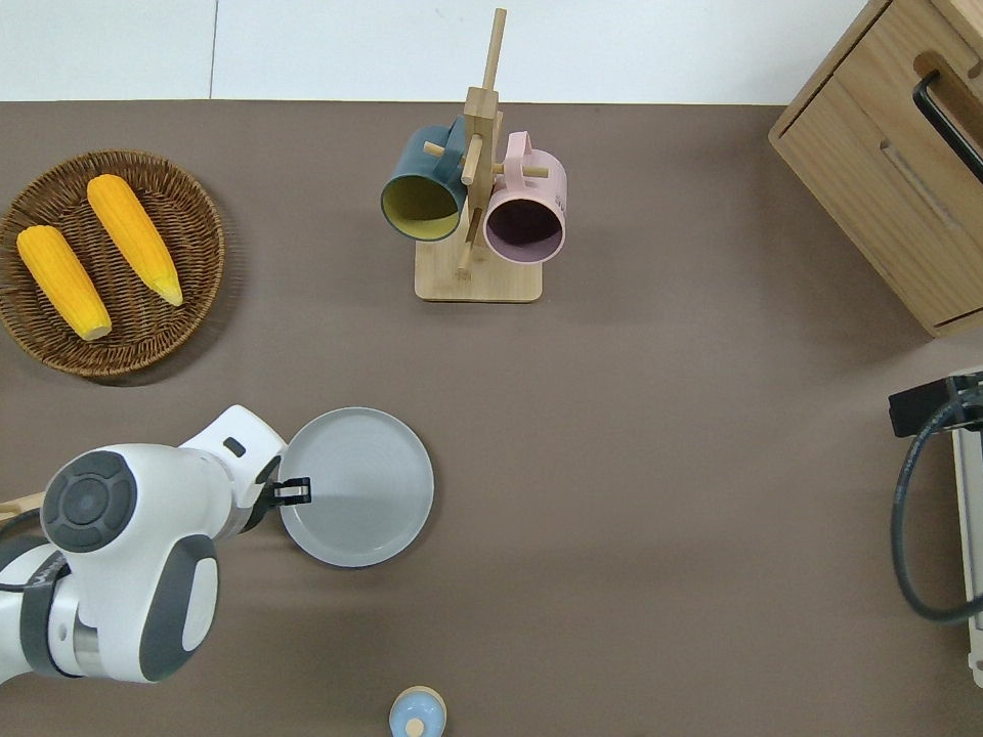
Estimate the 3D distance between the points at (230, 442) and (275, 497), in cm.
10.8
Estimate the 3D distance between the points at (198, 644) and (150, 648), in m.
0.049
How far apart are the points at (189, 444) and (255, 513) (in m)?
0.096
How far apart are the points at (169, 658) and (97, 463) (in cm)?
15.3
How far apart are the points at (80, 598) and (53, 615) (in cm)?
3.2
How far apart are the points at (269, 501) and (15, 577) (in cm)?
22.6
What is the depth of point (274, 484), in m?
0.725
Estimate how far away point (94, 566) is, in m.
0.486
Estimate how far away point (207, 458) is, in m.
0.608
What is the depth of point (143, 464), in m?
0.511
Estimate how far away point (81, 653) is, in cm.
50.5
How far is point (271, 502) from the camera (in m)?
0.713
